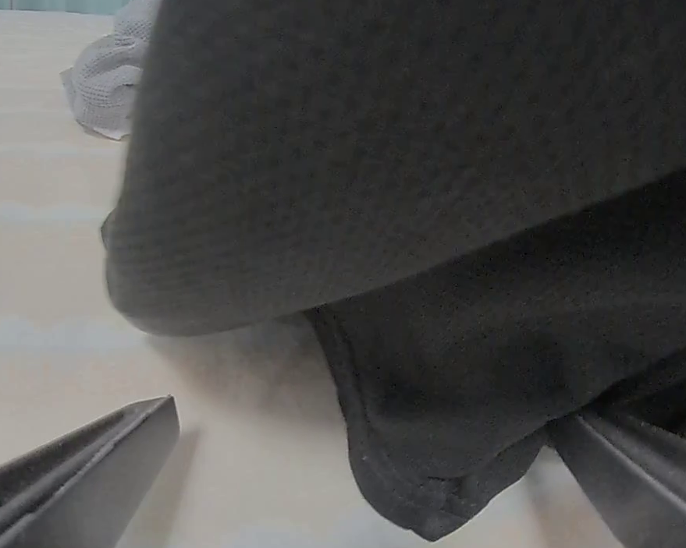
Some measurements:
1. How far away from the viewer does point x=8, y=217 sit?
Around 0.158m
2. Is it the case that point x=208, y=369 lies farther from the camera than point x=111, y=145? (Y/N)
N
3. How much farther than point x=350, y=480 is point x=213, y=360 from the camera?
Around 0.024m
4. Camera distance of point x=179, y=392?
Around 0.119m
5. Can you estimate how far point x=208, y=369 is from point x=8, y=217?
Around 0.130m
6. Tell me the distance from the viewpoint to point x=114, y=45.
Around 0.234m
